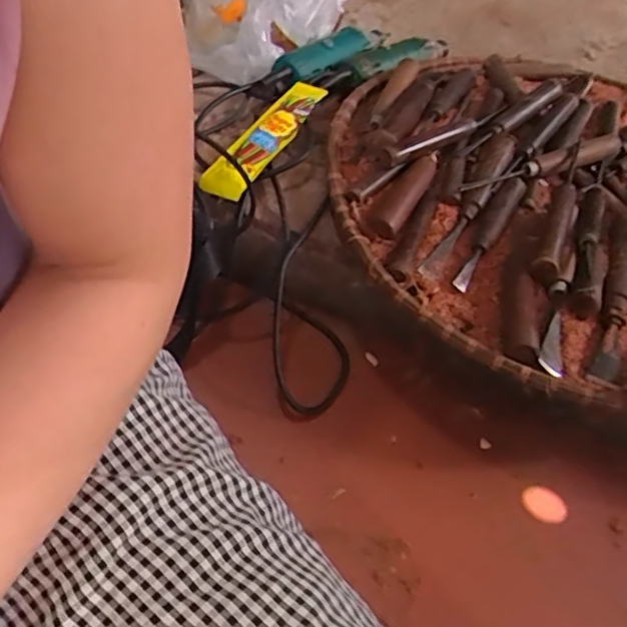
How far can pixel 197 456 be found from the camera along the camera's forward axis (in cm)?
35.1

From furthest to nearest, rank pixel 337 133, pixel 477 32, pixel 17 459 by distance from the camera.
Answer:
pixel 477 32 > pixel 337 133 > pixel 17 459

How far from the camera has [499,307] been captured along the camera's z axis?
540 millimetres

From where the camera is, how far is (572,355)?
527 millimetres

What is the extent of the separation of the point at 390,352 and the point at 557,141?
0.303 meters

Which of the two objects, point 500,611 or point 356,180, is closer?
point 500,611

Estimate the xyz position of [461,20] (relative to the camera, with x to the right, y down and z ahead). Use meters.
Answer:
(0.232, -0.459, 0.990)

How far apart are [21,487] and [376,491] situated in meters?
0.349

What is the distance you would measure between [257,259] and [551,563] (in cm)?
38.9

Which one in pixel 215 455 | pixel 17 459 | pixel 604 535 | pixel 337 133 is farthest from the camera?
pixel 337 133

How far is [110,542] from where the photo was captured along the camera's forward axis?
0.307 meters

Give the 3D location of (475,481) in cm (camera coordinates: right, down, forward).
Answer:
(14.6, 15.1, 57.0)

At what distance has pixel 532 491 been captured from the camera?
0.570 meters

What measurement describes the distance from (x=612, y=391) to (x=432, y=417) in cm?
17.0

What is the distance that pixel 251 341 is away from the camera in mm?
629

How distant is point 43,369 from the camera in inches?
10.45

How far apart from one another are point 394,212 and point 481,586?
12.99 inches

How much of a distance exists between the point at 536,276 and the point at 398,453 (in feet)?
0.666

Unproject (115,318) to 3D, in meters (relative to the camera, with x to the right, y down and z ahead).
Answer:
(-0.086, 0.002, 0.273)

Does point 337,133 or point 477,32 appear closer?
point 337,133

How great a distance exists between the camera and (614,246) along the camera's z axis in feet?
1.979

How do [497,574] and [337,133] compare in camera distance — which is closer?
[497,574]

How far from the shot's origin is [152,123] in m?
0.246
